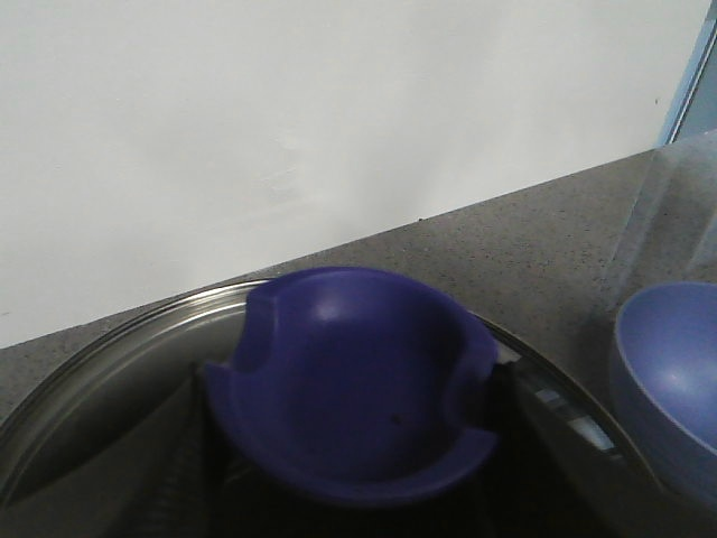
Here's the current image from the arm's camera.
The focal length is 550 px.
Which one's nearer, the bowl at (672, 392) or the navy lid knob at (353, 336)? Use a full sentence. Checking the bowl at (672, 392) against the navy lid knob at (353, 336), the one with less depth is the navy lid knob.
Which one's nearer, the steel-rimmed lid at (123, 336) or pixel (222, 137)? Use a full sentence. Checking the steel-rimmed lid at (123, 336) against pixel (222, 137), the one with less depth is the steel-rimmed lid at (123, 336).
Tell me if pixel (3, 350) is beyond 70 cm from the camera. no
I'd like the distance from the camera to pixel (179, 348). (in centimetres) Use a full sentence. From the lens, pixel (179, 348) is about 17.6 cm away.
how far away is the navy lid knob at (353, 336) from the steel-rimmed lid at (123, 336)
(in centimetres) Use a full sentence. The distance of the steel-rimmed lid at (123, 336) from the navy lid knob at (353, 336) is about 8.4 cm.
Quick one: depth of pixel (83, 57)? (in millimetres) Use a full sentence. Pixel (83, 57) is at a depth of 299 mm.
